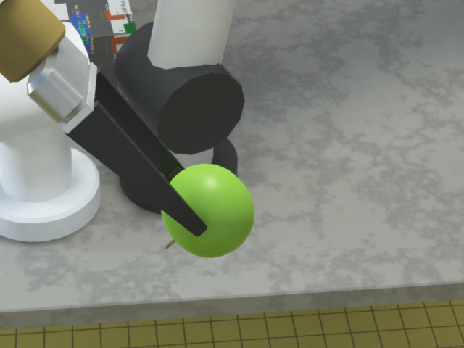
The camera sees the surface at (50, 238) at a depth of 4.1 ft.
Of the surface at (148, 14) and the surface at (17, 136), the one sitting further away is the surface at (148, 14).
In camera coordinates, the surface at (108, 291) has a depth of 4.0 ft.
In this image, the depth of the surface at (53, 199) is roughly 4.1 ft.
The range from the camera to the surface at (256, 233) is 4.2 ft.
